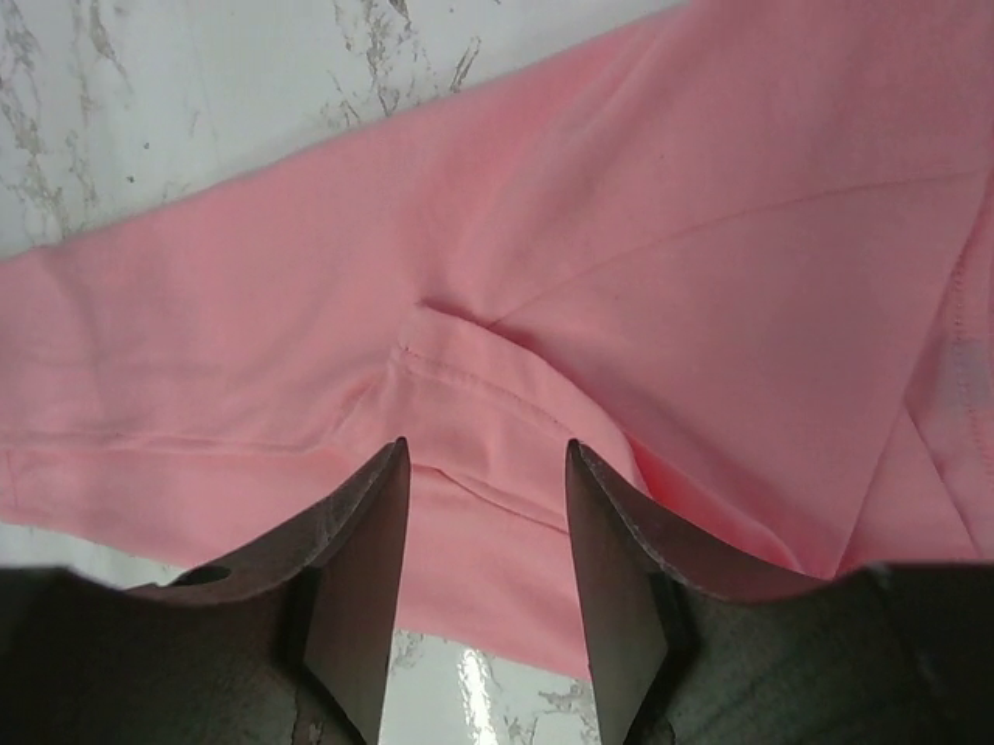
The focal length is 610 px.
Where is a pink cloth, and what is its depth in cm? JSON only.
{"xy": [688, 247], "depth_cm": 17.9}
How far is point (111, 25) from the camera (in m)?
0.294
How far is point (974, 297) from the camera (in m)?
0.148
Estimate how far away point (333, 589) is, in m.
0.079
